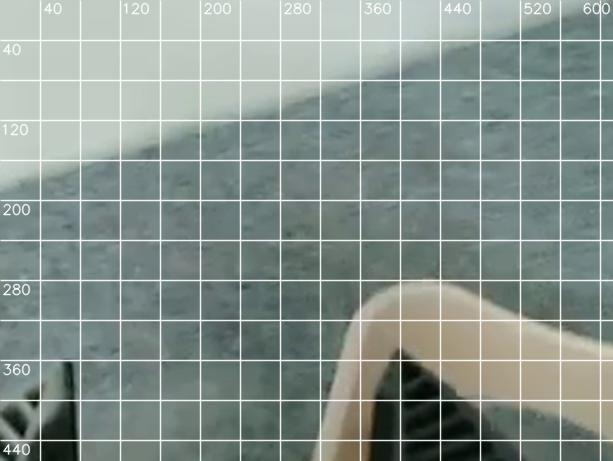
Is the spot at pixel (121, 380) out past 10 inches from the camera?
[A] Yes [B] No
[A]
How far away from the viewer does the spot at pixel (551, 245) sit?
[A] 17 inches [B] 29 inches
[A]
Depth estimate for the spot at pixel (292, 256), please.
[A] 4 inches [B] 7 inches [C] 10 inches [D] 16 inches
[D]
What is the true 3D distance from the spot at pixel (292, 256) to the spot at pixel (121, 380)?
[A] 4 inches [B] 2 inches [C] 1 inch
[A]
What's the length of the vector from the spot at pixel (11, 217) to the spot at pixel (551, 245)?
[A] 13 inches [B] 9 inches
[B]
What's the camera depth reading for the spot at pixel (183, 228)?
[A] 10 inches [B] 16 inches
[B]
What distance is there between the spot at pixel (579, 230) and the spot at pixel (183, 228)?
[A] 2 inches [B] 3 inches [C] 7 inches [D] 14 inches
[C]
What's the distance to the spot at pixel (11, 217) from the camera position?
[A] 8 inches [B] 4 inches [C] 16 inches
[C]
